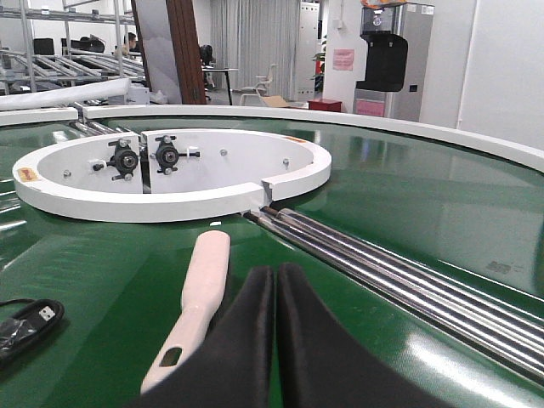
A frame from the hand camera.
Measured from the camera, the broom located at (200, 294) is 35.6 cm away.
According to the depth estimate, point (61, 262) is 52.1 cm from the camera.
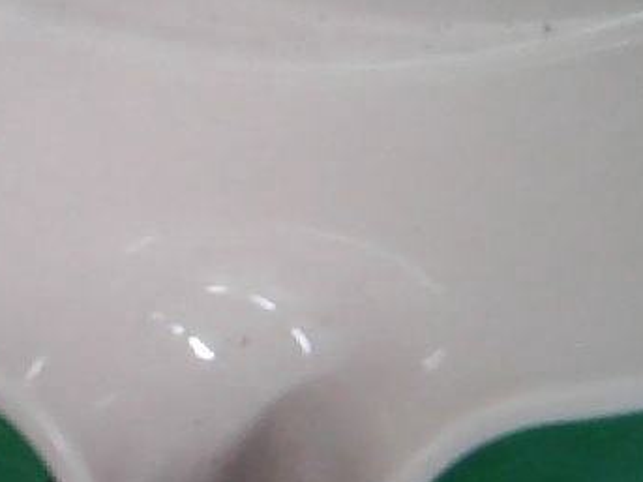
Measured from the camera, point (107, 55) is 12.5 cm away.
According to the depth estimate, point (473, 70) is 13.1 cm from the camera.
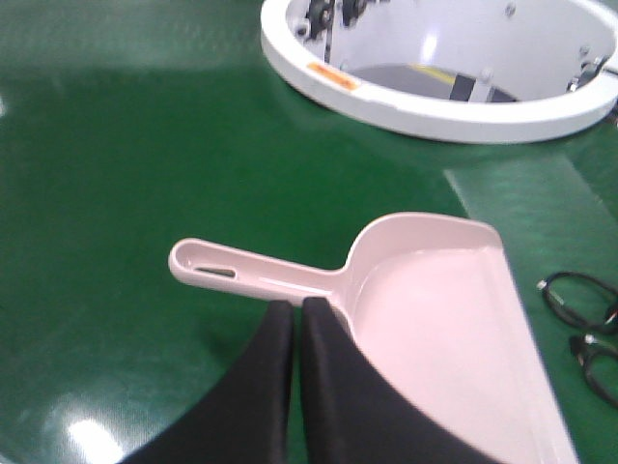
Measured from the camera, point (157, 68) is 68.2 cm away.
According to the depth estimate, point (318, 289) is 34.8 cm from the camera.
